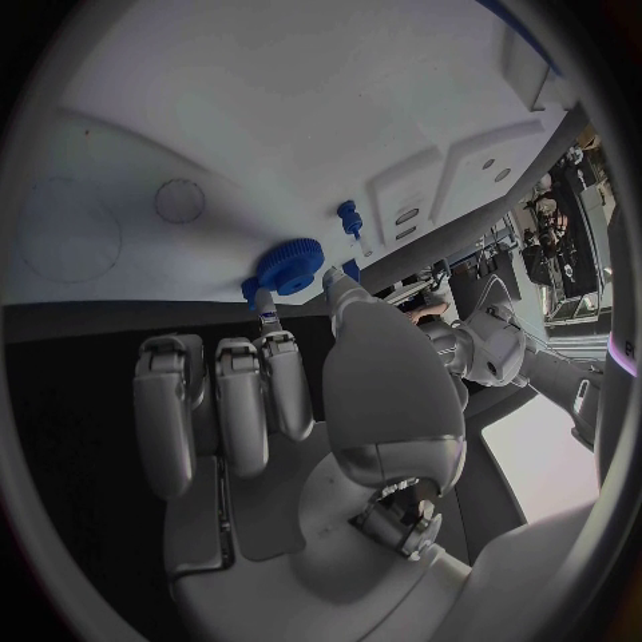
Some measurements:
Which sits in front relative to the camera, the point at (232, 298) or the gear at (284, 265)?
The gear at (284, 265).
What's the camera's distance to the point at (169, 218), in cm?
Around 6.3 cm.
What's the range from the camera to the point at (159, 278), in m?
Around 0.093 m.
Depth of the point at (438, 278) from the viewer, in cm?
Around 128.6 cm.
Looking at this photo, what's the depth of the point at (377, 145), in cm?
Around 7.4 cm.
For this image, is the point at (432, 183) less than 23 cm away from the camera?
Yes.
